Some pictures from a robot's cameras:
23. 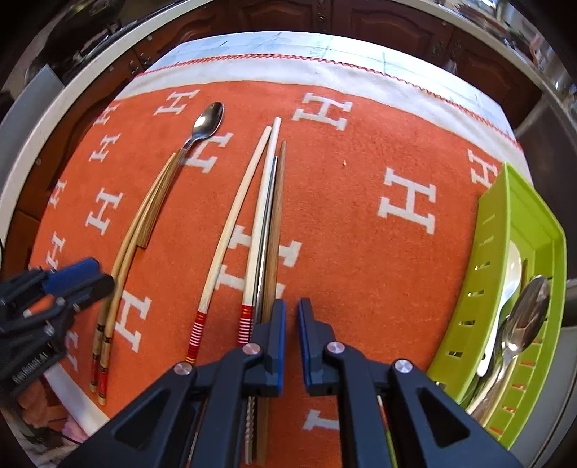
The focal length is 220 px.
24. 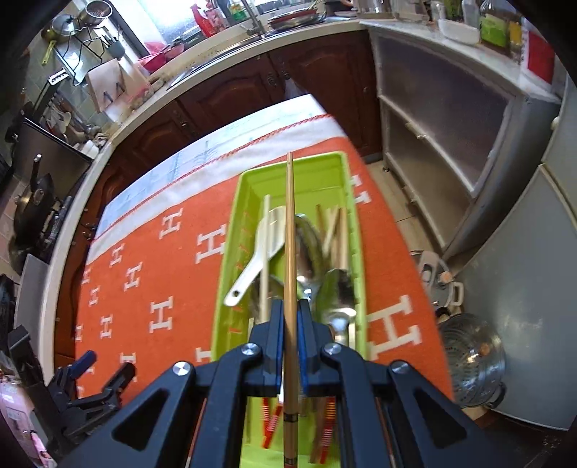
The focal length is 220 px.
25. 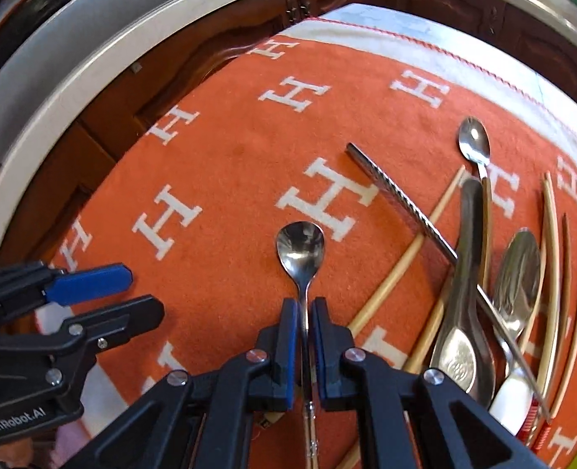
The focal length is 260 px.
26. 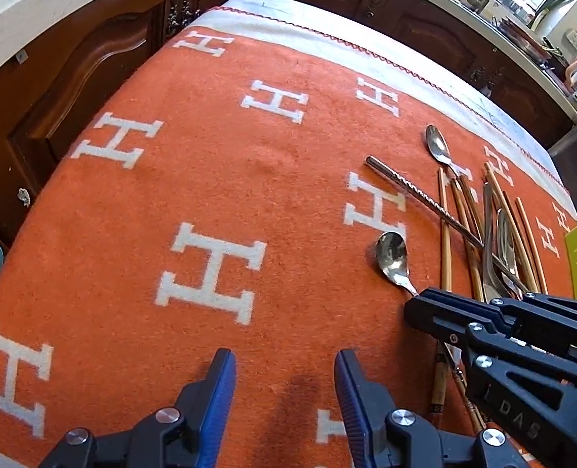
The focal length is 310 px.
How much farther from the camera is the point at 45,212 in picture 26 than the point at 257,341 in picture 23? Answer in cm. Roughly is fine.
5 centimetres
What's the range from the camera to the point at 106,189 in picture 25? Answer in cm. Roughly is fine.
20 centimetres
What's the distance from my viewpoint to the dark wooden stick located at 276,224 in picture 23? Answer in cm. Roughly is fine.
14 centimetres
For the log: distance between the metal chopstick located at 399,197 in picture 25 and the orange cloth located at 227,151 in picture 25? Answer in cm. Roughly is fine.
12 centimetres
